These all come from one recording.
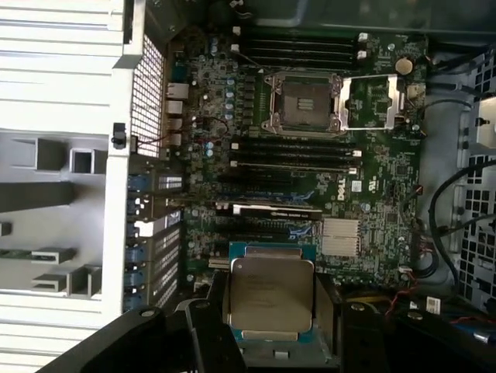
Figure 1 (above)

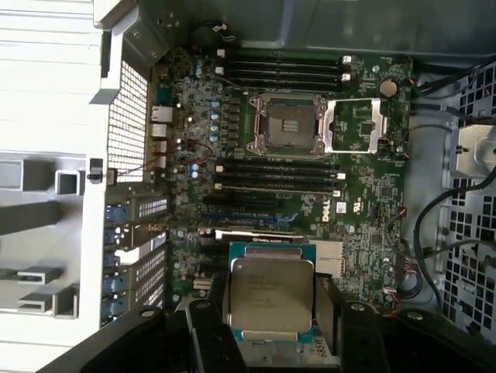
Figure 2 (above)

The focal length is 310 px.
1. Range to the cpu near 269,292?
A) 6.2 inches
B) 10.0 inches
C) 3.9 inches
A
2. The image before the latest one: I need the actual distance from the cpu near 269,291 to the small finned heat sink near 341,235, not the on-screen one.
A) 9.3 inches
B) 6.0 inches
A
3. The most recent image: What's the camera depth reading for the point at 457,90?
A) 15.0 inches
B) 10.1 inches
A
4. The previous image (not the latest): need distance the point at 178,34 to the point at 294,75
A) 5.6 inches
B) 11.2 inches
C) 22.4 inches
A
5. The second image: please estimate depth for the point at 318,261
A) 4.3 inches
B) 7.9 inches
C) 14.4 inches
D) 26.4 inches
C
